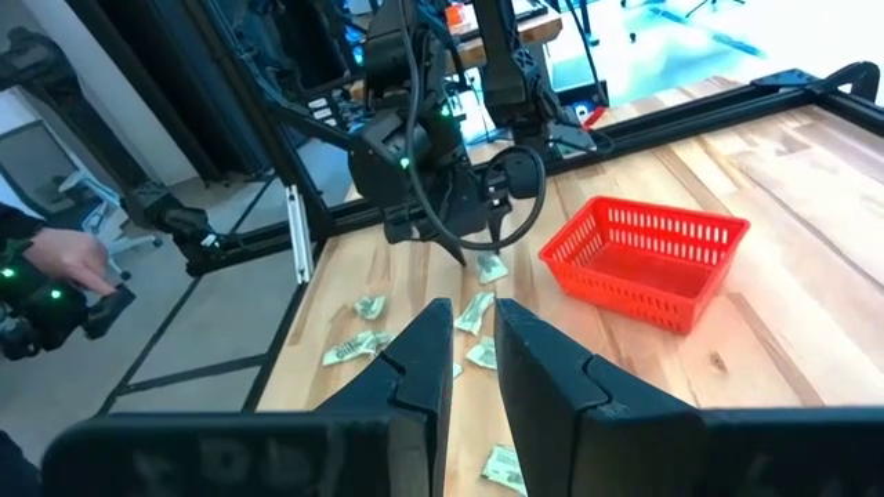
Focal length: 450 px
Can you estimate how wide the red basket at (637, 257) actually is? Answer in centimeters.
15 cm.
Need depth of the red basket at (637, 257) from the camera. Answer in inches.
19 in.
